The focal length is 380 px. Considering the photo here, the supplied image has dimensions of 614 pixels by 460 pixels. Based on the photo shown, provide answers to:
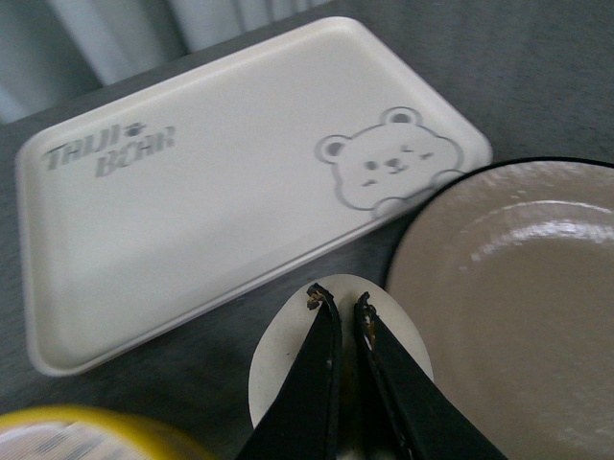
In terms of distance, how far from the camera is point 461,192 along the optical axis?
0.248 meters

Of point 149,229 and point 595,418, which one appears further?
point 149,229

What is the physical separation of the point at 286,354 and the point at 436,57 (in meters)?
0.398

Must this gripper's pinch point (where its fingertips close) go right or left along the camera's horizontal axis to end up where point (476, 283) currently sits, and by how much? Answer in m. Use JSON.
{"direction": "right", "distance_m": 0.099}

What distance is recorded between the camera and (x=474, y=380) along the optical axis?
0.215 meters

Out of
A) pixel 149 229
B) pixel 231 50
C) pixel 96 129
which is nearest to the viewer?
pixel 149 229

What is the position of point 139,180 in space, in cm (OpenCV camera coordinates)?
(-15.5, -5.1, 35.3)

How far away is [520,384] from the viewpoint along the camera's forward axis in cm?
21.7

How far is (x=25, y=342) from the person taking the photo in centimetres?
27.6

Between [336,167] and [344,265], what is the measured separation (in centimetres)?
9.7

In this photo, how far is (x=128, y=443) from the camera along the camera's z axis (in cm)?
17.4

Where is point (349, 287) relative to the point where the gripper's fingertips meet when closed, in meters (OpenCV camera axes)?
(0.003, -0.007, 0.002)

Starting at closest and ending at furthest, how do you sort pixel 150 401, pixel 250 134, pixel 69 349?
pixel 150 401 < pixel 69 349 < pixel 250 134

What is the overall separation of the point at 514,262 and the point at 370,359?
0.214 m

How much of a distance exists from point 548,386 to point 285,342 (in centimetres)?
19.2

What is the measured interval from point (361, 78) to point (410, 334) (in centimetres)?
35.0

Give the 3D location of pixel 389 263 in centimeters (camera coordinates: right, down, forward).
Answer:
(4.9, 1.6, 22.9)

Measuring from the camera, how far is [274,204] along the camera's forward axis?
0.318m

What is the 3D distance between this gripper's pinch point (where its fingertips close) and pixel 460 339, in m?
0.154

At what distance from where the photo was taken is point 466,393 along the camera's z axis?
0.210m

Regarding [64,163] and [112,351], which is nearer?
[112,351]

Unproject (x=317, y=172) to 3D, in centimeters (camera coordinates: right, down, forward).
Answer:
(0.9, -5.4, 33.3)

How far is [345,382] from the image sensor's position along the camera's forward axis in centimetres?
8.1

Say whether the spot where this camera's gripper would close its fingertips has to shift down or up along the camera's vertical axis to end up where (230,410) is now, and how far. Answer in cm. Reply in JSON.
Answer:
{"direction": "down", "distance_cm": 8.8}

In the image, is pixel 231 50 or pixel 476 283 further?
pixel 231 50

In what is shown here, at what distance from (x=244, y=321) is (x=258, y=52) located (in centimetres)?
32.3

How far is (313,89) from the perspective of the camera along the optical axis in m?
0.400
